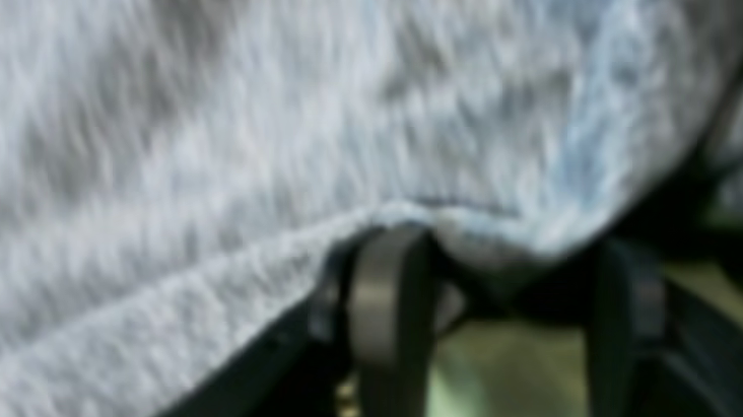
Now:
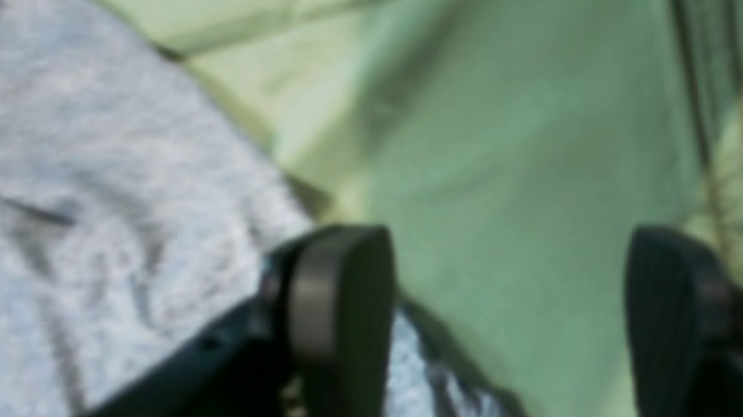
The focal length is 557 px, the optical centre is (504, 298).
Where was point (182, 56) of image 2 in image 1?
out of view
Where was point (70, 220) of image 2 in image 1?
out of view
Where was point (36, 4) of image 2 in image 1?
out of view
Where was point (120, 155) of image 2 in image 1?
out of view
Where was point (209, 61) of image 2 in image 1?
out of view
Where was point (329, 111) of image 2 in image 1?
out of view
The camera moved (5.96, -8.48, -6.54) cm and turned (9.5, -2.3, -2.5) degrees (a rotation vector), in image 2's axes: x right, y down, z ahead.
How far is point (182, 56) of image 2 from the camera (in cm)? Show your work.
Same point in image 1: out of view, so can't triangulate
Estimated depth ≈ 27.7 cm
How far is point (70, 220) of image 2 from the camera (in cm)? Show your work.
Same point in image 1: out of view, so can't triangulate
Estimated depth ≈ 27.2 cm
